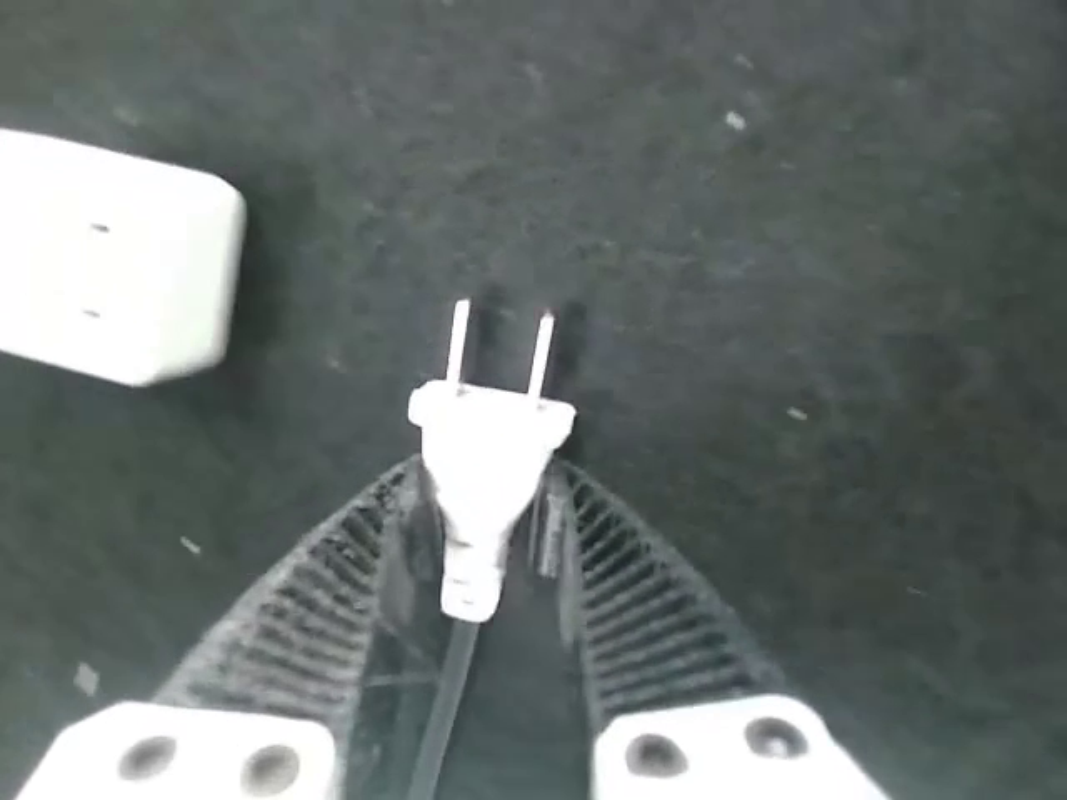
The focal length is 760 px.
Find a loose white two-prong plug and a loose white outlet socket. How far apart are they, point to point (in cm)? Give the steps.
Loose white two-prong plug: pixel (487, 437), depth ≈ 11.1 cm
Loose white outlet socket: pixel (109, 257), depth ≈ 10.0 cm
Difference in the image plane ≈ 5.5 cm
Depth difference = 11.1 - 10.0 = 1.1 cm
Straight-line distance = sqrt(difference in the image plane^2 + depth difference^2) = sqrt(5.5^2 + 1.1^2) = 5.6 cm
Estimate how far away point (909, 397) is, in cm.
11.4
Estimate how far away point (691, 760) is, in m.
0.074
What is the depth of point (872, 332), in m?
0.112
